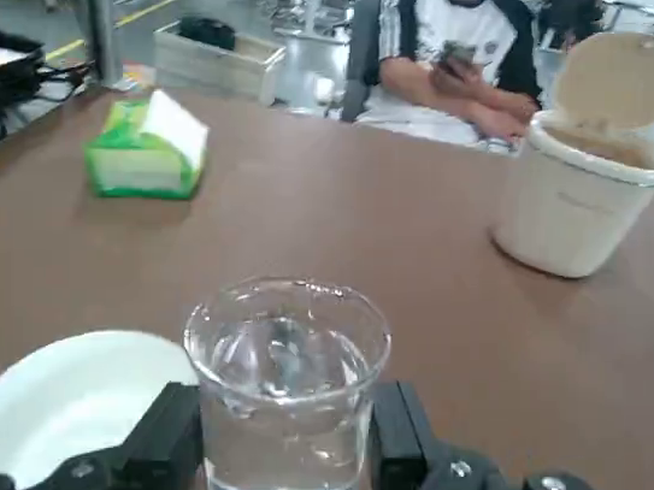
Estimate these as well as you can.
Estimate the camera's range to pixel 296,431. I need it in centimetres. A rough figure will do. approximately 12 cm
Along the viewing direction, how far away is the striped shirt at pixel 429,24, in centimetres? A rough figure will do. approximately 123 cm
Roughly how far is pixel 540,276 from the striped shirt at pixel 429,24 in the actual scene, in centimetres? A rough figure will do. approximately 95 cm
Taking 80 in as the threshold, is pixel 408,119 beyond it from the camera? no
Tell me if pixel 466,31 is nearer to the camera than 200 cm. yes
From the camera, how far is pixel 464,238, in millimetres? approximately 532 mm
